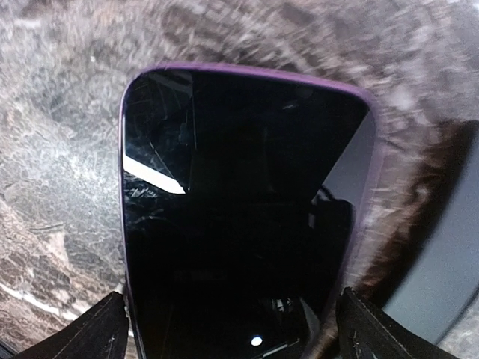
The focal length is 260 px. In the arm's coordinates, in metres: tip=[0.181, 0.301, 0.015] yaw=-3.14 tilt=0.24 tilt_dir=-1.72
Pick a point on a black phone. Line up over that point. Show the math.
Black phone: pixel (239, 202)
Going straight down, the gripper lands at: (233, 310)
Gap right in the picture ≈ 0.002 m
Gap up in the picture ≈ 0.047 m
Picture right, in the arm's axes = (cos(yaw), sin(yaw)) = (cos(-3.14), sin(-3.14)) = (-1.000, -0.002)
Picture up, in the arm's axes = (-sin(yaw), cos(yaw)) = (0.002, -1.000)
Move = gap right × picture right + gap up × picture up = 0.002 × (-1.000, -0.002) + 0.047 × (0.002, -1.000) = (-0.002, -0.047) m
New position = tip + move = (0.181, 0.301) + (-0.002, -0.047) = (0.179, 0.254) m
Distance to move = √((-0.002)² + (-0.047)²) = 0.047 m
Lined up already (within 0.02 m)? 0.047 ≥ 0.02, so no
